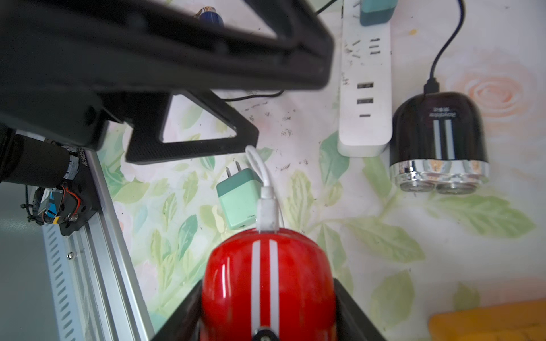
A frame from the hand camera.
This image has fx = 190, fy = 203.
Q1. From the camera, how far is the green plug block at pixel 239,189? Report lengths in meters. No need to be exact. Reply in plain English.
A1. From where the picture was taken, the green plug block at pixel 239,189 is about 0.19 meters away.

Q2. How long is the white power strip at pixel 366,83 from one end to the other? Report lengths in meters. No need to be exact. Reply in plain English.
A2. The longest visible dimension of the white power strip at pixel 366,83 is 0.11 meters.

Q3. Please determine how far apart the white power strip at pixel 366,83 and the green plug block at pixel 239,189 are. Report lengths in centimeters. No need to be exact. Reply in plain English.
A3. A string stretched from the white power strip at pixel 366,83 to the green plug block at pixel 239,189 would measure 15 centimeters.

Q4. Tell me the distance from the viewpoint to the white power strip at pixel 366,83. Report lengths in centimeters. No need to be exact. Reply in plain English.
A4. The white power strip at pixel 366,83 appears at a camera distance of 17 centimeters.

